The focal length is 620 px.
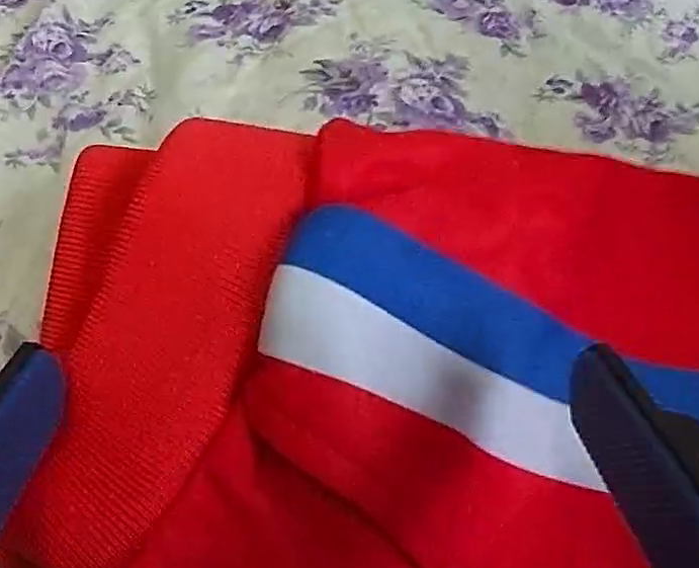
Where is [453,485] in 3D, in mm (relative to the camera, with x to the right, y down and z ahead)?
(21, 40, 118)

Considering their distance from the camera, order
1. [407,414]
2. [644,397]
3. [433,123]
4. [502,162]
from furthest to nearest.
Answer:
[433,123]
[502,162]
[407,414]
[644,397]

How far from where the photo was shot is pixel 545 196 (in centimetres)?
15.2

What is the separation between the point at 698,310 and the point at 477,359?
0.237ft

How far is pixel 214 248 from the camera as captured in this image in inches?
4.55

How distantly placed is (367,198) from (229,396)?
0.158 ft

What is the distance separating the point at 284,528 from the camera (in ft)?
0.328

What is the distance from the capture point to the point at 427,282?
0.416ft

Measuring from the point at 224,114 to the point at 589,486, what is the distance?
0.155 metres

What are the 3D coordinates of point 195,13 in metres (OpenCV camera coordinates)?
(-0.065, -0.112, 0.238)

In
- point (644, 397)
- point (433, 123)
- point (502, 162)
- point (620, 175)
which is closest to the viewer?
point (644, 397)

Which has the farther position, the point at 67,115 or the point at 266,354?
the point at 67,115

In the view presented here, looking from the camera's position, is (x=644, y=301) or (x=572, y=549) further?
(x=644, y=301)

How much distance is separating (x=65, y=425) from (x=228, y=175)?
5.9 cm

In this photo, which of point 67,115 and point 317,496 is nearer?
point 317,496

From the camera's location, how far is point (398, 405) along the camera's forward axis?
0.113 metres

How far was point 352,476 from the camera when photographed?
105 millimetres

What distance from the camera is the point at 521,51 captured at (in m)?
0.234

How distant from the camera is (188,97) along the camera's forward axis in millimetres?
203

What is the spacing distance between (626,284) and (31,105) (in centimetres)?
20.8

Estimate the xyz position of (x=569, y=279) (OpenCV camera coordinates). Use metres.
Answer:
(0.056, 0.000, 0.153)

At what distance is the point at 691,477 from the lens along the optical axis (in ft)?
0.245

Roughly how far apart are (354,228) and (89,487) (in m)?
0.068
